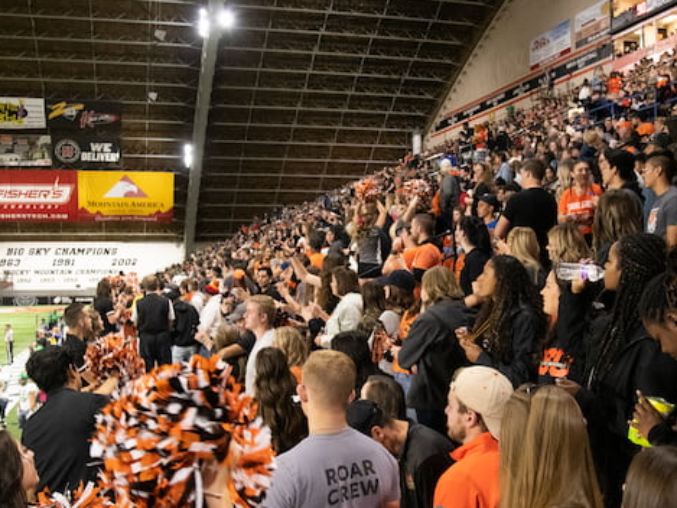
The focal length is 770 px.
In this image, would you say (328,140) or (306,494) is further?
(328,140)

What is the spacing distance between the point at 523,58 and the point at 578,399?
27.9 m

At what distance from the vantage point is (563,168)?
682 cm

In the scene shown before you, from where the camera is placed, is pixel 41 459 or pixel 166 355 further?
pixel 166 355

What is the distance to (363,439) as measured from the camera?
108 inches

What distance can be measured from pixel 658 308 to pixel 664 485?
2.77 feet

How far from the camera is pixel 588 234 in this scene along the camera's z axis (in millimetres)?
6253

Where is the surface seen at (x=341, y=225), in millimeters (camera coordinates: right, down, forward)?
(51, -503, 13940)

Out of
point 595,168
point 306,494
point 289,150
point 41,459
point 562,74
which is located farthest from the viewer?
point 289,150

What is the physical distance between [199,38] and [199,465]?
2761 cm

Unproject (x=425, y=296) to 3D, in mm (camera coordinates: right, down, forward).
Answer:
(499, 247, 4431)

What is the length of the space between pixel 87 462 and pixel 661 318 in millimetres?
2811

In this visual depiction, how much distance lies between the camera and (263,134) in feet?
104

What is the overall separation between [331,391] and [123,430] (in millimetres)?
1155

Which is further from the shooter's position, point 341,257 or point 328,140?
point 328,140

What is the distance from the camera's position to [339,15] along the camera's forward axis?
27286 mm

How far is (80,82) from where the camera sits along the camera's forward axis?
28788 millimetres

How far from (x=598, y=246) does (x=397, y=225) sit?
449 centimetres

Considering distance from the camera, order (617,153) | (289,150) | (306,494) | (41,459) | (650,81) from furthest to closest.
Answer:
(289,150) > (650,81) > (617,153) > (41,459) > (306,494)

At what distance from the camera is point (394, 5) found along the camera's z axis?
27.7 m

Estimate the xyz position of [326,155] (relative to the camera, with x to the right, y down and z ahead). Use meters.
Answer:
(-0.50, -4.25, 33.43)

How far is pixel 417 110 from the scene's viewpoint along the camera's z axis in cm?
3310

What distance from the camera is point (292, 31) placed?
27.3m
